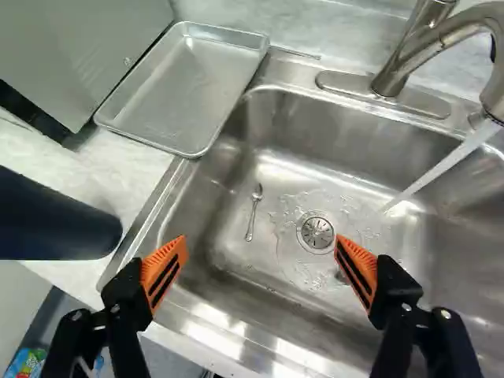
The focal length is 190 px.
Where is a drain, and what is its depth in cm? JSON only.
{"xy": [316, 231], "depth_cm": 50.4}
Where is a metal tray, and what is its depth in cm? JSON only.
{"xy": [176, 100], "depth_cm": 38.1}
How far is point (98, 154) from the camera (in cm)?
34.2
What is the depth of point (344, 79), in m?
0.380
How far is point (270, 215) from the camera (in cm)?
51.6
